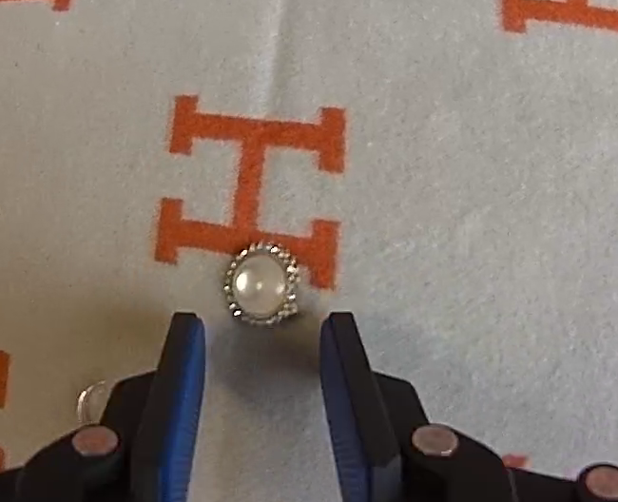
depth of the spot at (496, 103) 5.3 inches
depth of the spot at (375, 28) 5.6 inches
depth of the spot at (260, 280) 5.4 inches
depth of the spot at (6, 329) 5.7 inches
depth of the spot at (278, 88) 5.6 inches
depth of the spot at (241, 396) 5.3 inches
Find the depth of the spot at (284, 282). 5.4 inches
